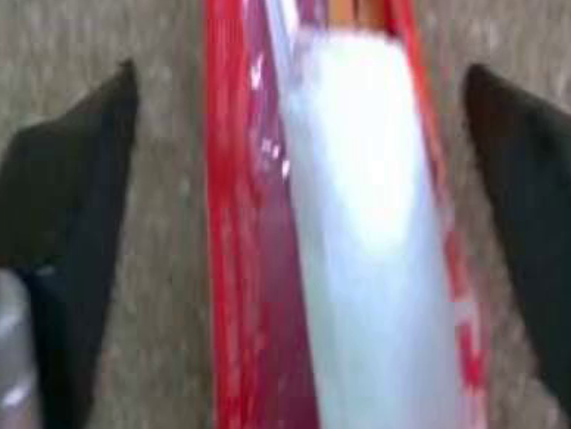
the red wrapper at 317,245 depth (inches): 4.6
pixel 336,0 vs pixel 74,348 depth delta (inches): 1.7
pixel 6,52/pixel 370,72 farther from lens: pixel 6,52
viewer distance to pixel 514,30 (inches): 5.8
pixel 281,226 camera distance (inches): 5.1
pixel 59,39 depth (from camera) (inches): 6.5
